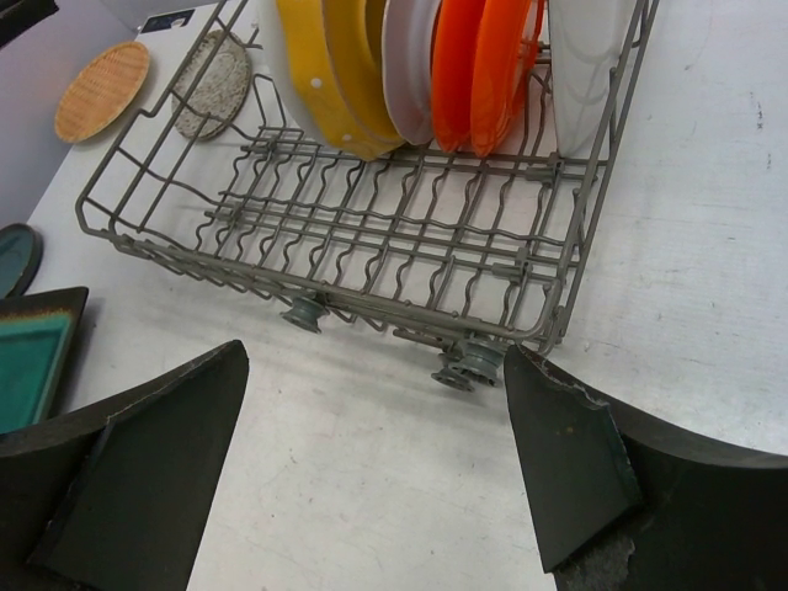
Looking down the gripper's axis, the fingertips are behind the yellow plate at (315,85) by 228 mm.
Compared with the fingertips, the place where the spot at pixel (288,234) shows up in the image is higher.
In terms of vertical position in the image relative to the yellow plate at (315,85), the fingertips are further down.
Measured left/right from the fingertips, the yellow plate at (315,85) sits 47 mm left.
